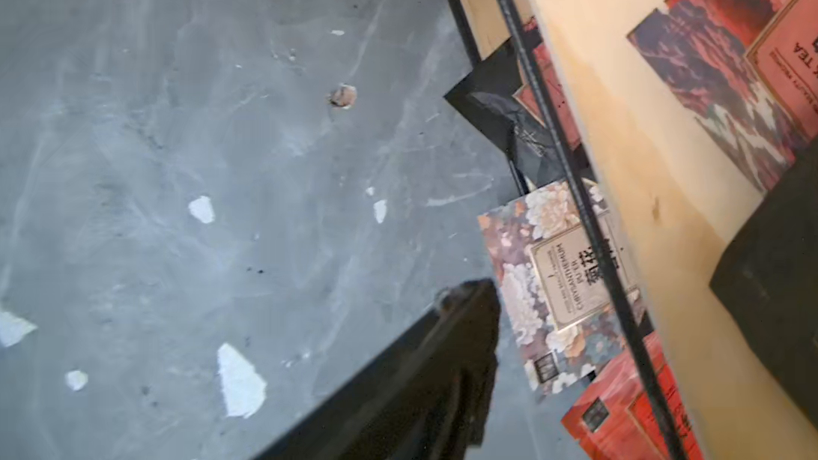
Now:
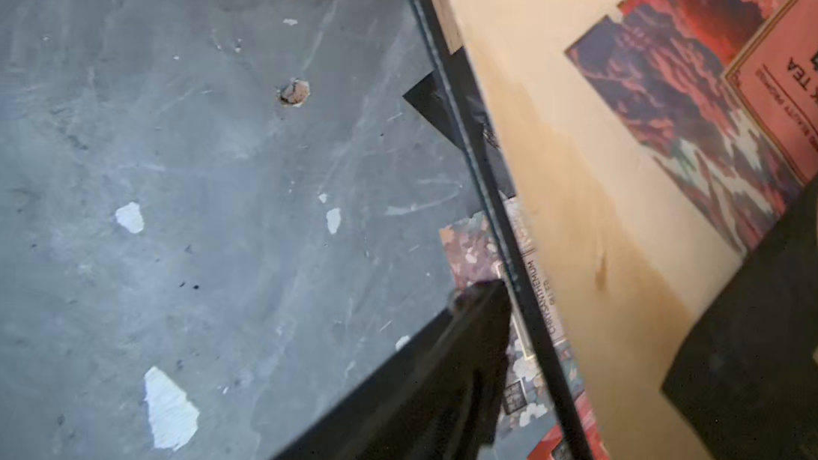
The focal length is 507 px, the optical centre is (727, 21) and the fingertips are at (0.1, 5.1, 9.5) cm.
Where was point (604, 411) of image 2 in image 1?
[663, 317]
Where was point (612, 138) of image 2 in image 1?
[662, 103]
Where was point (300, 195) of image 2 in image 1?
[349, 188]
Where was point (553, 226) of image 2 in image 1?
[618, 172]
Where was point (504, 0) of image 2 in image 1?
out of view
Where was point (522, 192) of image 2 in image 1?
[592, 146]
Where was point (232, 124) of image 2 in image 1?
[289, 125]
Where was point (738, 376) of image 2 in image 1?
[764, 283]
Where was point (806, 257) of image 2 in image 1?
[813, 196]
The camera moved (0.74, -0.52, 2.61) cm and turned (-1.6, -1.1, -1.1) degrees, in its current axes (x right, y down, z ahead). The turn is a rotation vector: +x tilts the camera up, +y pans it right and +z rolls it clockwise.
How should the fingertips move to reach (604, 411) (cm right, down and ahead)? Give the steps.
Same point in image 1: (663, 317)
Lens distortion: small
With the camera's turn undone = (663, 317) rotated by (1.6, 1.1, 1.1) degrees = (668, 297)
Parallax in y = 297 − 411 = -114 px
Pixels from centre = 297 − 21 = 276 px
Depth = (focal length × move down − pixels from centre × move ahead) / parallax = (507 × (-0.52) − 276 × 2.61) / (-114) = (-263.64 − 720.36) / (-114) = -984 / (-114) = 8.6 cm
Right of the camera ≈ -2.1 cm
Down from the camera ≈ 6.2 cm
Offset = (right, down, depth) − fingertips = (-2.1, 6.2, 8.6) − (0.1, 5.1, 9.5) = (-2.2, 1.1, -0.9) cm
If I closed now, would that point be between the fingertips? maybe
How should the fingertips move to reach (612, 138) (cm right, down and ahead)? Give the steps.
Same point in image 1: (662, 103)
Lens distortion: small
With the camera's turn undone = (662, 103) rotated by (1.6, 1.1, 1.1) degrees = (671, 87)
Parallax in x = 671 − 612 = 59 px
Pixels from centre = 671 − 727 = -56 px
Depth = (focal length × move right − pixels from centre × move ahead) / parallax = (507 × 0.74 − (-56) × 2.61) / 59 = (375.18 − (-146.16)) / 59 = 521.34 / 59 = 8.8 cm
Right of the camera = (x − centre x) × depth / focal length = (612 − 727) × 8.8 / 507 = -2.0 cm
Down from the camera = (y − centre y) × depth / focal length = (138 − 21) × 8.8 / 507 = 2.0 cm
Offset = (right, down, depth) − fingertips = (-2.0, 2.0, 8.8) − (0.1, 5.1, 9.5) = (-2.1, -3.1, -0.7) cm
If I closed now, would that point be between the fingertips? no
